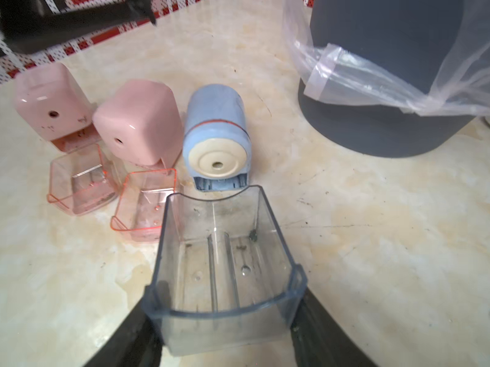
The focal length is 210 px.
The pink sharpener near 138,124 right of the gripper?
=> No
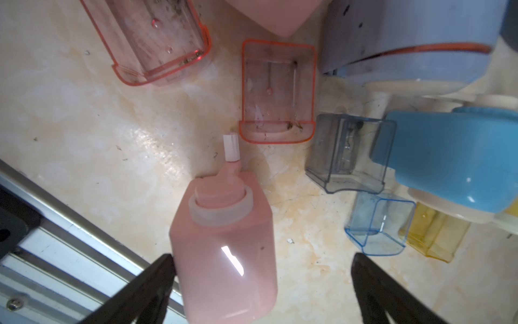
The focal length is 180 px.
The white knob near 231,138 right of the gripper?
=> No
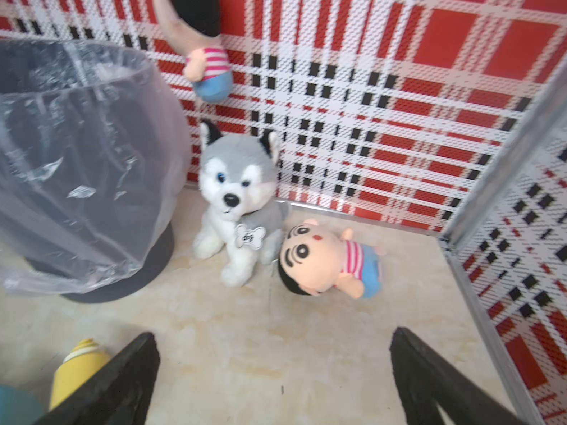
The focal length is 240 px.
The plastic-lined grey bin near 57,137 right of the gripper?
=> No
